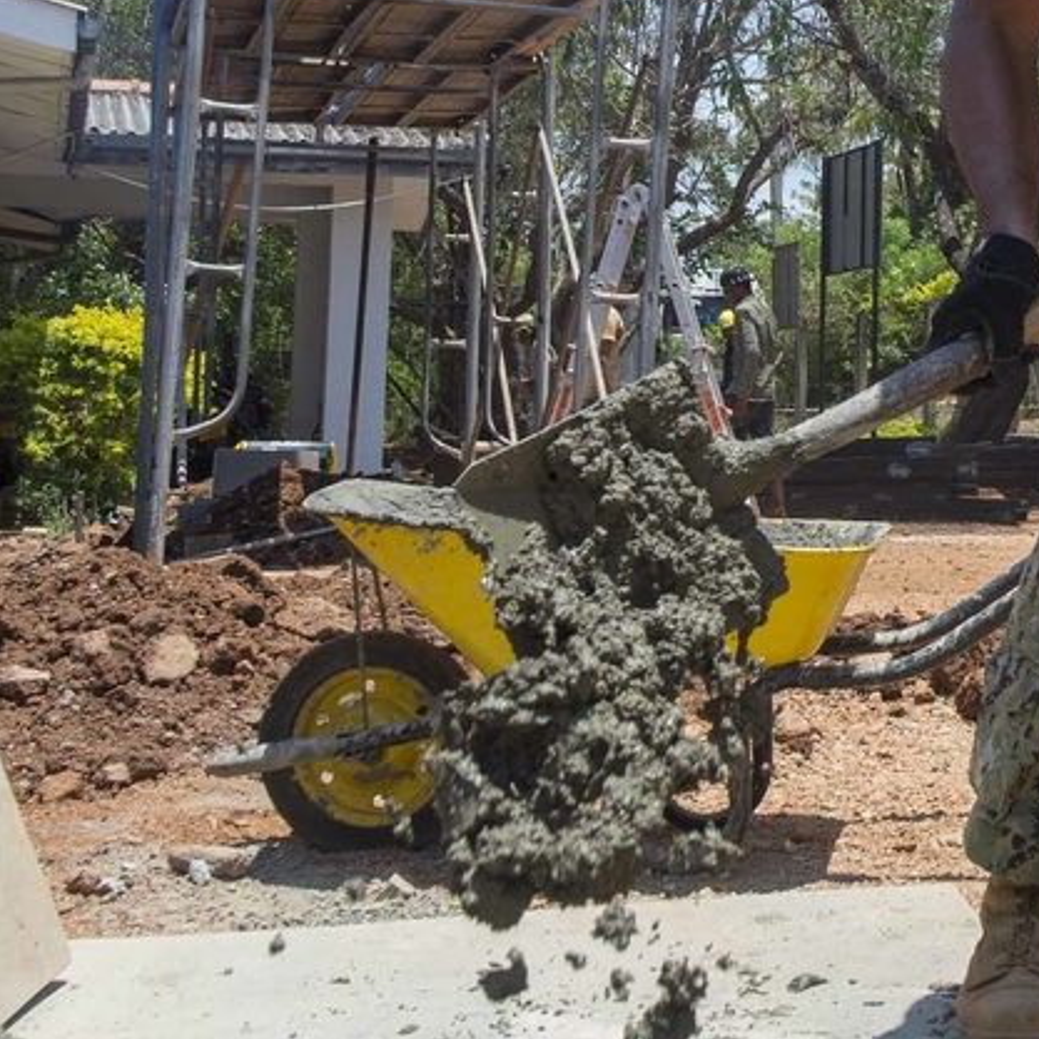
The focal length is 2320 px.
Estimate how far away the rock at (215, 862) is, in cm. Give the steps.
Edges: (166, 863), (252, 865)
Physical span ≈ 17.4 cm
Apparent span = √((252 - 166)² + (865 - 863)²) = 86 px
Depth = focal length · physical span / apparent span = 2320 · 17.4 / 86 = 469.4 cm
